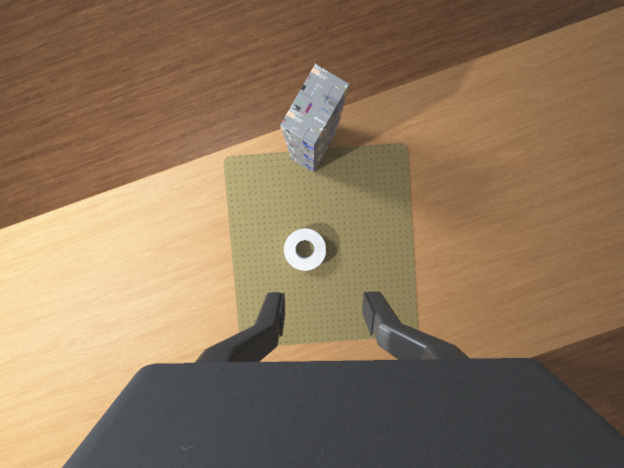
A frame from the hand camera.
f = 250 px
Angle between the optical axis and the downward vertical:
3 deg
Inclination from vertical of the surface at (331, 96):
90 deg
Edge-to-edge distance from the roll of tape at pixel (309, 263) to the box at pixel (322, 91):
3.7 in
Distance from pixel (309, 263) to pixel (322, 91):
9.7 in
